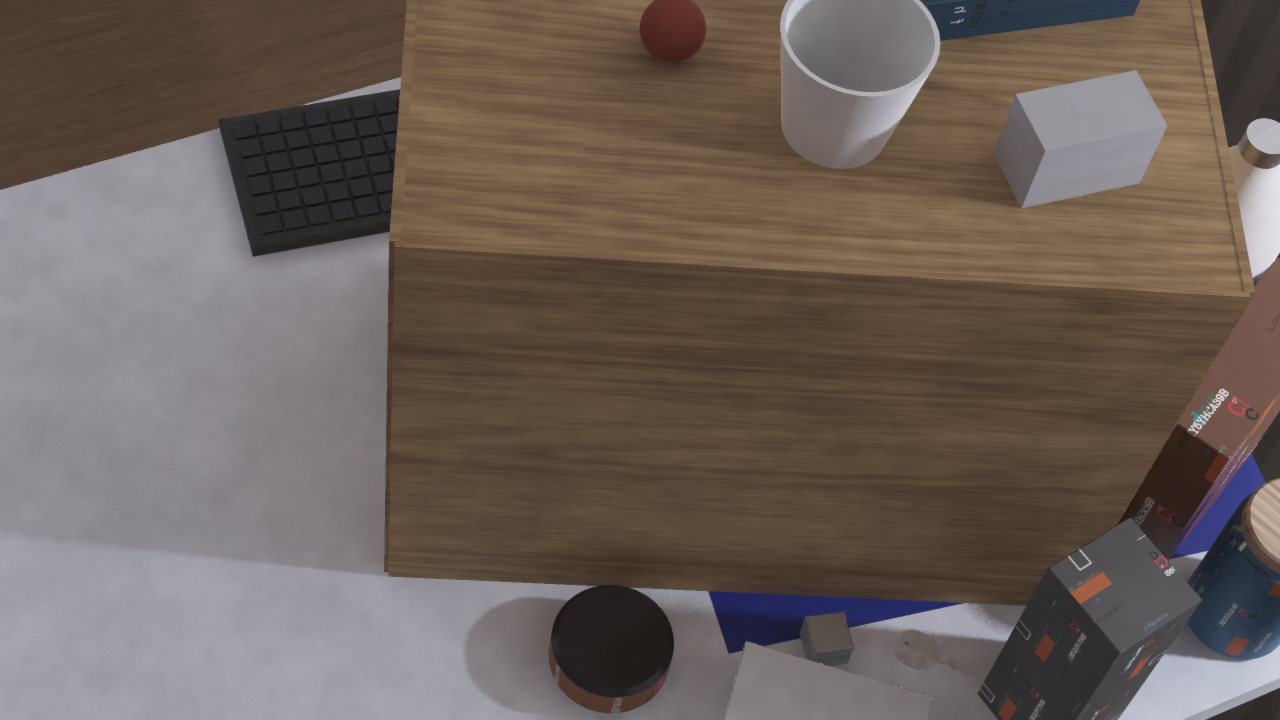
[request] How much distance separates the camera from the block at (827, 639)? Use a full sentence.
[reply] The distance from the camera to the block at (827, 639) is 1.54 metres.
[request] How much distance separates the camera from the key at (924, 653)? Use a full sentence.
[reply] In this image, the depth of the key at (924, 653) is roughly 1.57 metres.
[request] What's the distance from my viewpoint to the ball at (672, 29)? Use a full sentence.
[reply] The distance between the lens and the ball at (672, 29) is 1.29 metres.
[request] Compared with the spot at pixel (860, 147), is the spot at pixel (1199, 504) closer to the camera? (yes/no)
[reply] no
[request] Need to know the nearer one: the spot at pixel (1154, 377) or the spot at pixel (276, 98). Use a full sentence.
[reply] Comparing the spot at pixel (1154, 377) and the spot at pixel (276, 98), the smaller distance from the camera belongs to the spot at pixel (1154, 377).
